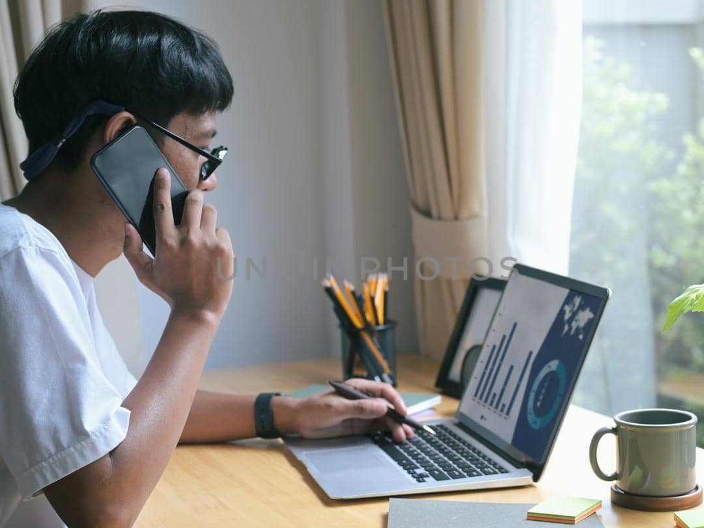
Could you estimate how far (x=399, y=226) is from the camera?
209cm

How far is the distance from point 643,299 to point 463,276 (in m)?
0.35

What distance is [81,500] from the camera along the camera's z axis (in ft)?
3.15

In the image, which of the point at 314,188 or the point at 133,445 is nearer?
the point at 133,445

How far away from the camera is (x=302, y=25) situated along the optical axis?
6.80ft

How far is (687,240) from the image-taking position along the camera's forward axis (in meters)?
1.54

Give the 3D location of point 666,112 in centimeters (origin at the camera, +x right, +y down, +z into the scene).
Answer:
(53, -26, 155)

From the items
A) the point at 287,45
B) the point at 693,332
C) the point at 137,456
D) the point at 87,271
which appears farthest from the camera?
the point at 287,45

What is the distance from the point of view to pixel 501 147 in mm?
1725

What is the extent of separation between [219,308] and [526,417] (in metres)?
0.44

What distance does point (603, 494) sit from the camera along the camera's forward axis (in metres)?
1.10

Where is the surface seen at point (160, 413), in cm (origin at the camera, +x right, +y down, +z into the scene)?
(-21, 17, 103)

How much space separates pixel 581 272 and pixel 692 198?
0.26 m

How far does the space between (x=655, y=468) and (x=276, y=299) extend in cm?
120

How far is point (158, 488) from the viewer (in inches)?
47.5

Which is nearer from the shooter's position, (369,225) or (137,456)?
(137,456)

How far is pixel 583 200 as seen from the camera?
1.68 meters

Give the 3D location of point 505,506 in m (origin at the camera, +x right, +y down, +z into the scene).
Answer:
(0.18, 0.28, 1.06)

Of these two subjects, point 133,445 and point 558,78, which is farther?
point 558,78

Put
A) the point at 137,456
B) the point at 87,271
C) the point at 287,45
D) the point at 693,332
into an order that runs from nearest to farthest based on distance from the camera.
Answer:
1. the point at 137,456
2. the point at 87,271
3. the point at 693,332
4. the point at 287,45

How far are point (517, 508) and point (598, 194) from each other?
77 cm

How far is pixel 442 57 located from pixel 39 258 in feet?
3.31

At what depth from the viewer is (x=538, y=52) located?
1598 mm
